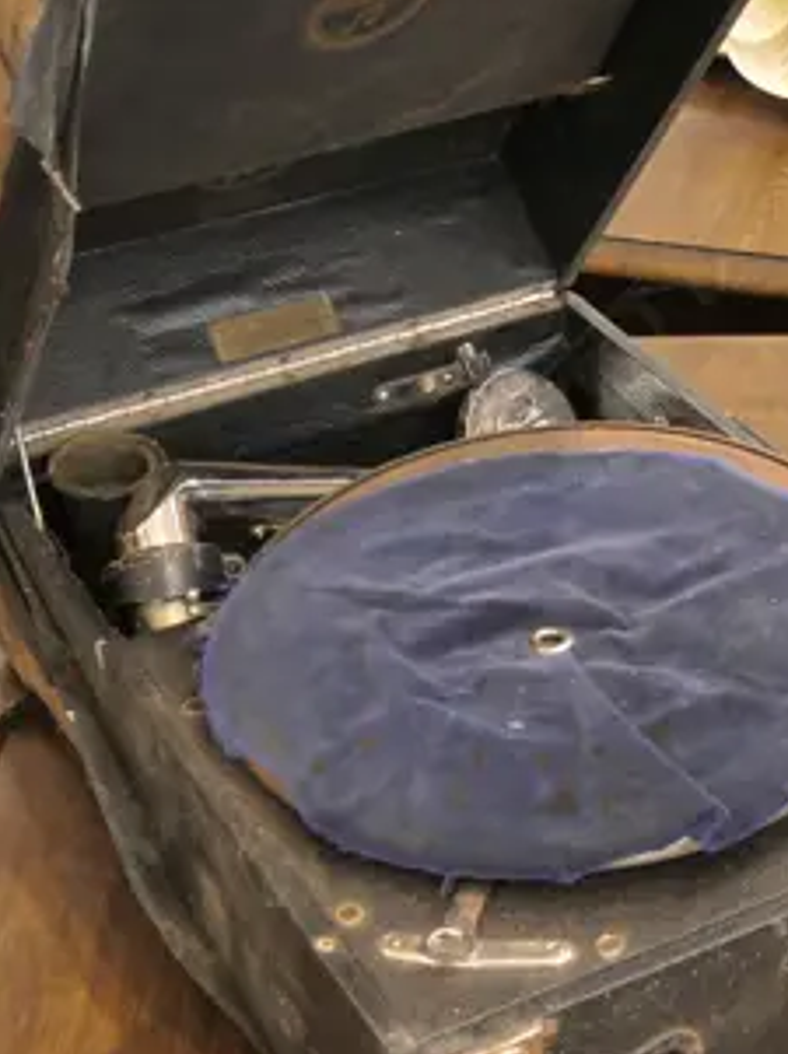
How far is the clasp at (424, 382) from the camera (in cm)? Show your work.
Edges: (373, 408), (488, 354)
Actual span ≈ 5.5 cm
Span in pixels = √((488 - 373)² + (408 - 354)²) = 127 px
Focal length ≈ 2900 px
Distance from the camera = focal length · actual span / span in pixels = 2900 · 5.5 / 127 = 125.6 cm
